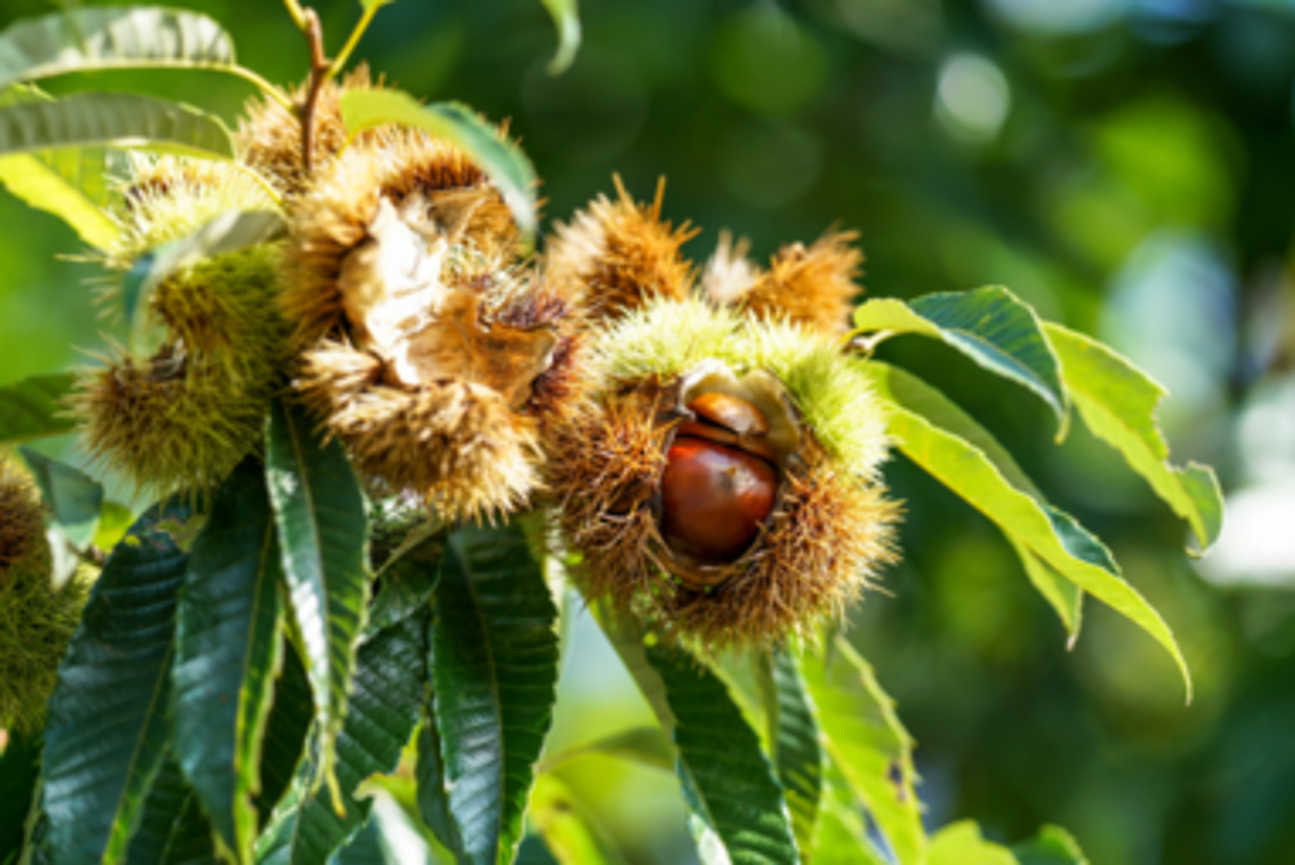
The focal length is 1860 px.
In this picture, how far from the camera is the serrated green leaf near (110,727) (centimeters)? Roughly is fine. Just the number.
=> 37
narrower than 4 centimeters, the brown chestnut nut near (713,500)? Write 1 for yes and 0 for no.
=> 1
